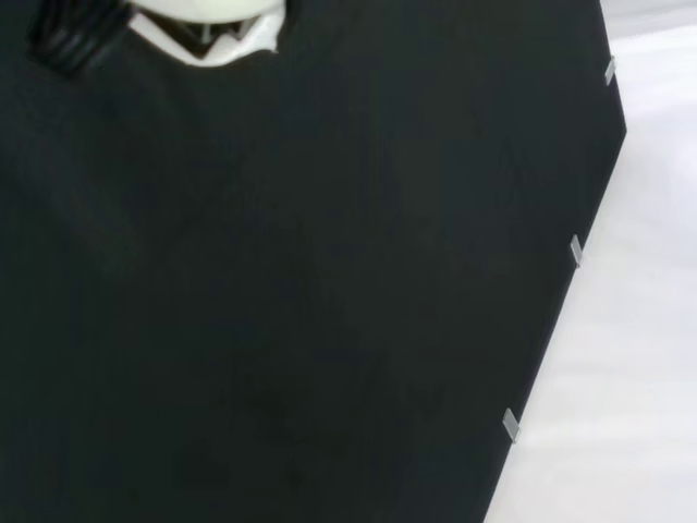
Who's closer to the camera, pixel x=577, y=211 or pixel x=127, y=371? -> Pixel x=127, y=371
What distance separates pixel x=535, y=307 from the camera? Round it. -> 79 centimeters
Is it the case that pixel x=577, y=408 lies farther from the camera than pixel x=274, y=109? -> Yes
Could you check which is nearer to the camera, pixel x=173, y=320 or pixel x=309, y=117? -> Pixel x=173, y=320
